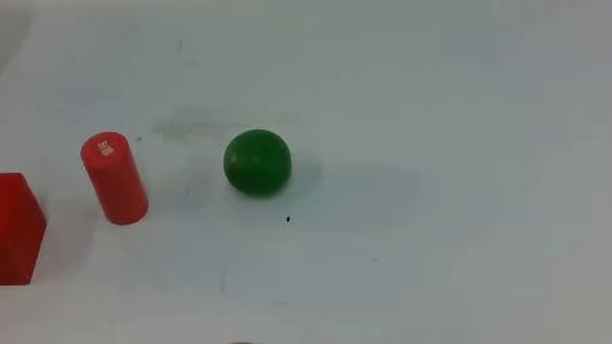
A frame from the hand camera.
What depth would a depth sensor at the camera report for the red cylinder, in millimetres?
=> 466 mm
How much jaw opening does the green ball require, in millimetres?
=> 44 mm
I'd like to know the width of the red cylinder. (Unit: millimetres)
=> 27 mm
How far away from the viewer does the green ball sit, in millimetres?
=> 494 mm
